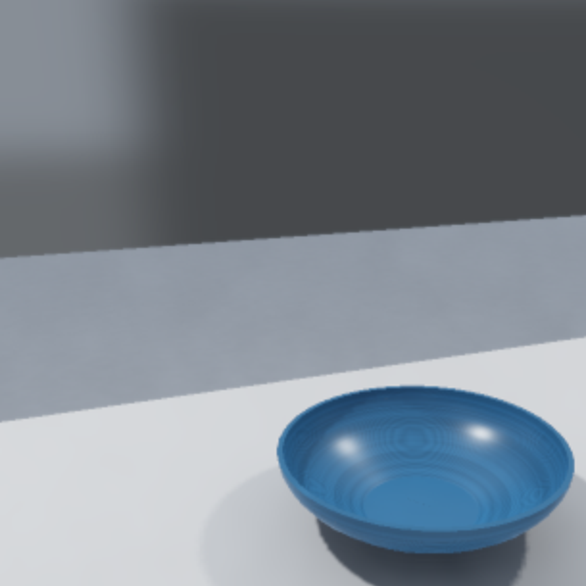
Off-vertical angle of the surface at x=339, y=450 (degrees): 54
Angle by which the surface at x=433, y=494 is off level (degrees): 0
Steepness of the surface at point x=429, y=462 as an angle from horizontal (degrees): 26
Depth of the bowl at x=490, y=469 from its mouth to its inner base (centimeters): 3.9
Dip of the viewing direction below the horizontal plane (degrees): 17
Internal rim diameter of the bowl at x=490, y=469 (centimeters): 15.0
